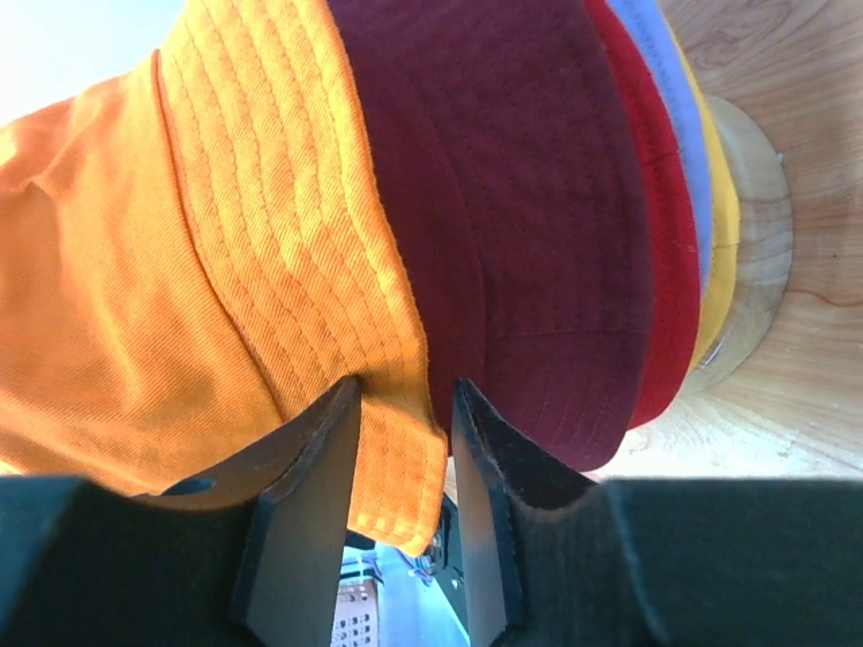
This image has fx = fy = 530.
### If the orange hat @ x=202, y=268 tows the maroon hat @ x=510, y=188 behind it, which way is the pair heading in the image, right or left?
left

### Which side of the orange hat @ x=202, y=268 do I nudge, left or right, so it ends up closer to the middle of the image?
left

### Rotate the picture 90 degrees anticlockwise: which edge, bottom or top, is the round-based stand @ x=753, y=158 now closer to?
top

